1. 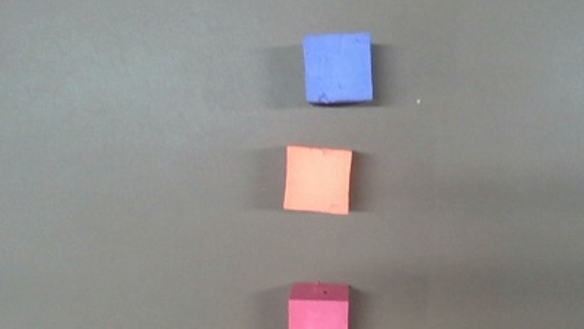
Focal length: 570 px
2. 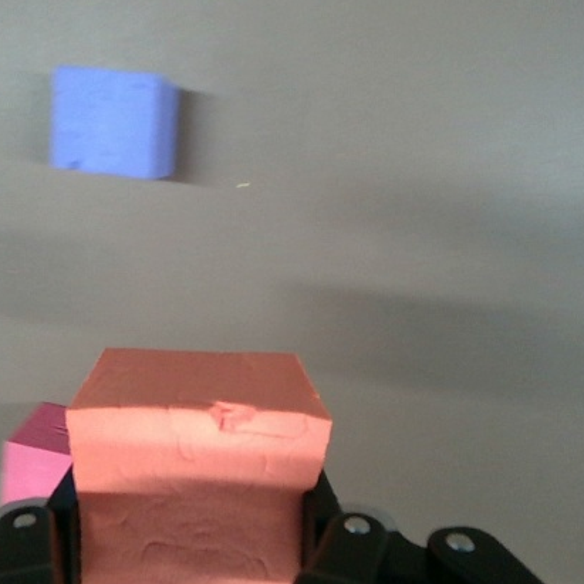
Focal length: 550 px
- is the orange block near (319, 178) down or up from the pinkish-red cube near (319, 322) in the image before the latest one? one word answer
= up
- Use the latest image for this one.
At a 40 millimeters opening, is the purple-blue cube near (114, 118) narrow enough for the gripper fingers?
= No.
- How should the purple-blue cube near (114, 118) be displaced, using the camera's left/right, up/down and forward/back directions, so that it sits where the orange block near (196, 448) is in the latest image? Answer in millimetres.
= right: 61; down: 133; back: 194
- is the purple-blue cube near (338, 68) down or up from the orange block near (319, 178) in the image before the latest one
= up
